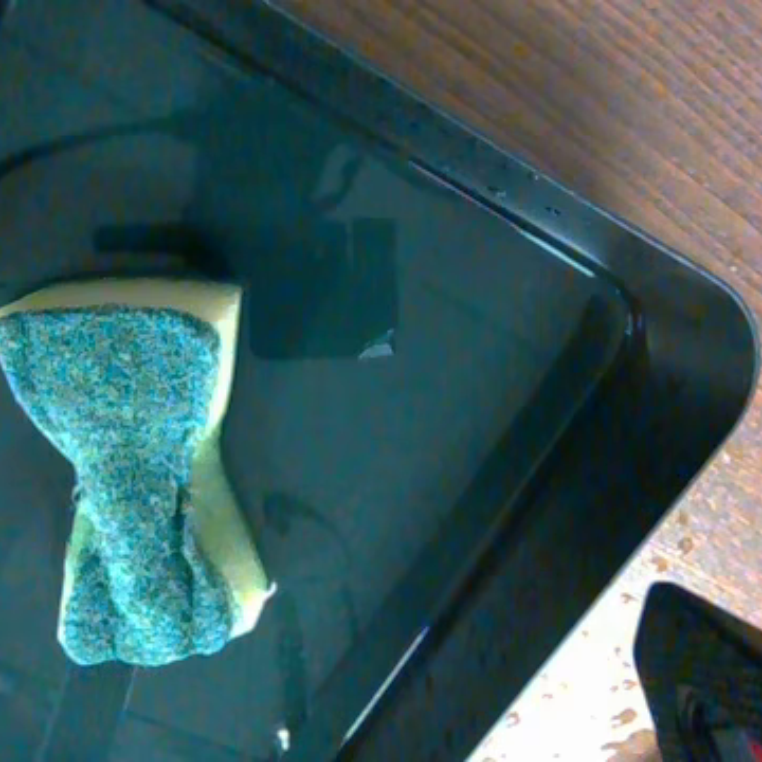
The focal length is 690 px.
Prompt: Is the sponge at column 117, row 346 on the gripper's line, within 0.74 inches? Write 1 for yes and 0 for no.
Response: 0

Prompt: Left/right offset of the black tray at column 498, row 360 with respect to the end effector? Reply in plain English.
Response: Roughly 2.0 inches right.

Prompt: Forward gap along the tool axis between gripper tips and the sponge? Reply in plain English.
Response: Around 2.4 inches to go.

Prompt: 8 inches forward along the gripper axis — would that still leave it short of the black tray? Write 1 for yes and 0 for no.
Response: 0

